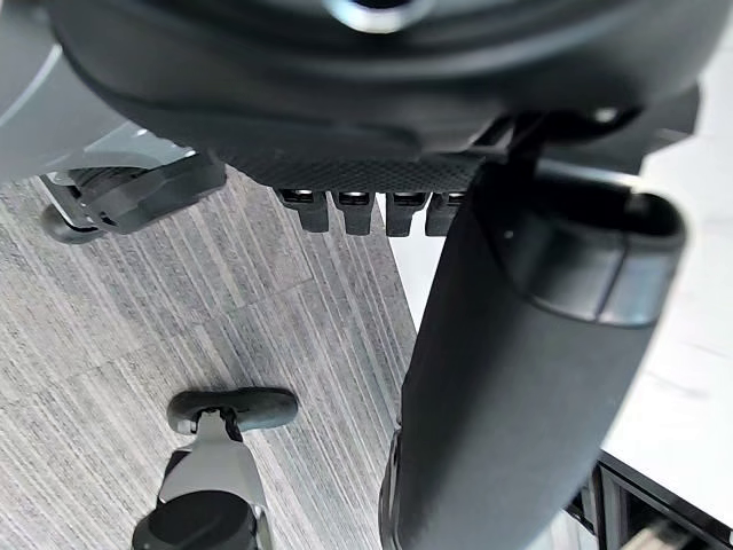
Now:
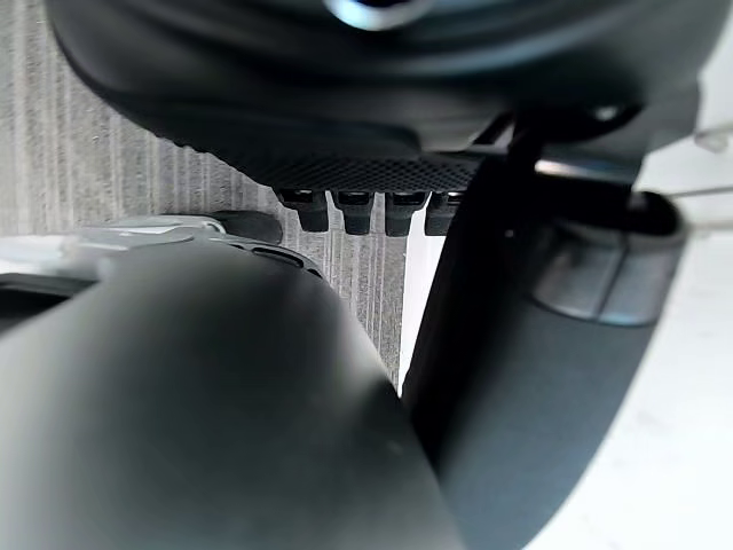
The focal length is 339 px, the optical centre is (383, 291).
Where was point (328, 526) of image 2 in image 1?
out of view
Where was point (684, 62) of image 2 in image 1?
on the gripper
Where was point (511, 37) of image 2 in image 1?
on the gripper
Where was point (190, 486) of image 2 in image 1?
out of view
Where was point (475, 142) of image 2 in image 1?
on the gripper
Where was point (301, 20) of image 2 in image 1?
on the gripper
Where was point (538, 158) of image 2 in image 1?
on the gripper
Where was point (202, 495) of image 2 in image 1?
out of view
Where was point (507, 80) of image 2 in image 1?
on the gripper
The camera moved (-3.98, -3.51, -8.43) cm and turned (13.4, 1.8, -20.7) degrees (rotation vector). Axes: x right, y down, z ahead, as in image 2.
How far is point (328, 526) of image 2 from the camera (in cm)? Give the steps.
Match in image 1: out of view, so can't triangulate
Estimated depth ≈ 5.0 cm
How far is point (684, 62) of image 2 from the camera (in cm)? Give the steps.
Match in image 1: it moves with the camera, so can't triangulate
Estimated depth ≈ 4.3 cm
